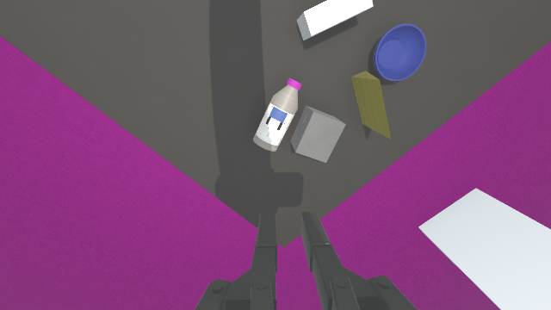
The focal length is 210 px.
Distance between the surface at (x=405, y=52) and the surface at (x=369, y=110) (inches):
5.9
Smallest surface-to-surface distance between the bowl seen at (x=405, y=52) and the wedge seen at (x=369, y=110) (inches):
0.6
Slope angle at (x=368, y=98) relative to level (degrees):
90
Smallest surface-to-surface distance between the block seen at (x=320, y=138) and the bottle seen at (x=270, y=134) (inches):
0.9
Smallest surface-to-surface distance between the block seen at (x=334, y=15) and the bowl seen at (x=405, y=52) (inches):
2.4
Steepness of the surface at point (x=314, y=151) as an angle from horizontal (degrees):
0
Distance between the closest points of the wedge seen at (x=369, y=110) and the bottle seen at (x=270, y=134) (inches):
4.6
